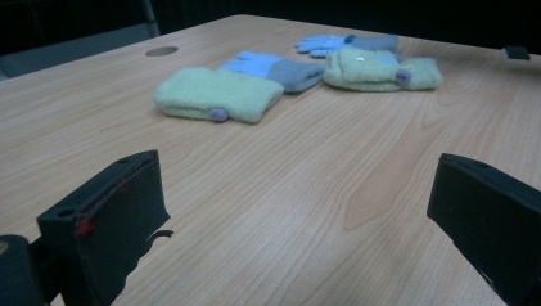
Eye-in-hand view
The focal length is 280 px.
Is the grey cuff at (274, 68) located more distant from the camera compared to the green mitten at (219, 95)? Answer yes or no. Yes.
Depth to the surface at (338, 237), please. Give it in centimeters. About 14.9 centimeters.
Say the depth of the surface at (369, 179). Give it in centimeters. About 18.3 centimeters.
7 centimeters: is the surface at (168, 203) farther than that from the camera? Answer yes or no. Yes.
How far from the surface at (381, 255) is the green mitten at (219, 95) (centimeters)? About 18.6 centimeters.
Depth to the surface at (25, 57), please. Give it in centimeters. About 132.9 centimeters.
